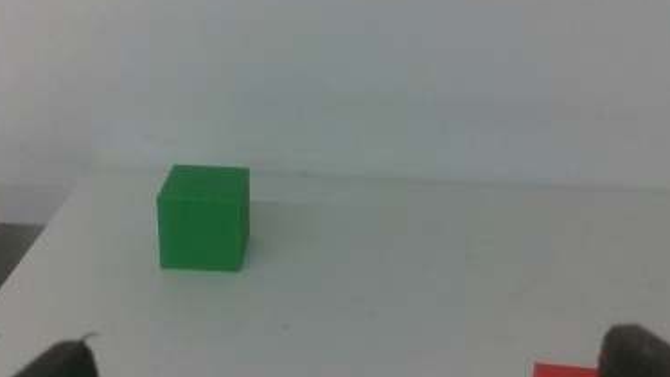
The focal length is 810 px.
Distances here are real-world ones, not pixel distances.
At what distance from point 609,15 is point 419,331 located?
11.63 inches

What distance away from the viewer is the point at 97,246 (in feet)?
1.80

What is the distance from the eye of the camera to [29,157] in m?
0.66

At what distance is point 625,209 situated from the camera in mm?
641

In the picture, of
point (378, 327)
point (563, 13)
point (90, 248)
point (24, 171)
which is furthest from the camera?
point (24, 171)

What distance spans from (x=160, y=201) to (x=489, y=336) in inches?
8.39

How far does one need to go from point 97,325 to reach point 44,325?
3.0 cm

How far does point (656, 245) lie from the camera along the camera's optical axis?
1.930 feet

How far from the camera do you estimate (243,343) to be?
45.7 centimetres

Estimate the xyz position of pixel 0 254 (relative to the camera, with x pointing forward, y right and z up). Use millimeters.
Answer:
(636, -262, -51)

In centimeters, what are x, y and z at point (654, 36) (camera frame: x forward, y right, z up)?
(61.8, 24.0, 11.4)

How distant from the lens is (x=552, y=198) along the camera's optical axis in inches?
25.71

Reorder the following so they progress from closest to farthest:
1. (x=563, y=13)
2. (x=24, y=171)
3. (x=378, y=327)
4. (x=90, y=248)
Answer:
(x=378, y=327) → (x=90, y=248) → (x=563, y=13) → (x=24, y=171)

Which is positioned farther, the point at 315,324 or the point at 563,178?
the point at 563,178

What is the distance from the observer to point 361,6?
606 mm

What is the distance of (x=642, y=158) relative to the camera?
661 mm

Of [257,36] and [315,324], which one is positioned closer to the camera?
[315,324]

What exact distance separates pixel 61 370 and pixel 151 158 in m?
0.57

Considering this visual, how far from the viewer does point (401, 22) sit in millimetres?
611

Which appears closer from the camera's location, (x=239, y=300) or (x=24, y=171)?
(x=239, y=300)

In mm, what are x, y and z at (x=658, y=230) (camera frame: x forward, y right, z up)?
(609, 239, -31)

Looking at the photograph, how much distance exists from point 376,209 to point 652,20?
0.817 feet

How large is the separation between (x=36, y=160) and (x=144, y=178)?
9.0cm
